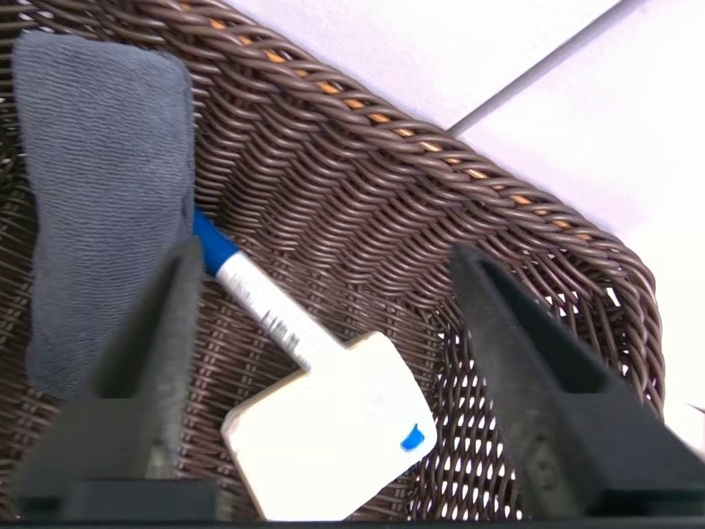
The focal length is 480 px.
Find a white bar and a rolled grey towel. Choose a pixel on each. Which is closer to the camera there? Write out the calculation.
White bar: at (326, 434), depth: about 20.6 cm
Rolled grey towel: at (100, 192), depth: about 14.9 cm
Comparison: 14.9 < 20.6
Closer to the camera: rolled grey towel
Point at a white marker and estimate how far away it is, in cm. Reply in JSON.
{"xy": [266, 306], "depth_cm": 21.3}
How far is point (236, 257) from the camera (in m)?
0.219
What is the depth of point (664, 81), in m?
0.133
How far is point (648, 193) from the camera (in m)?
0.172
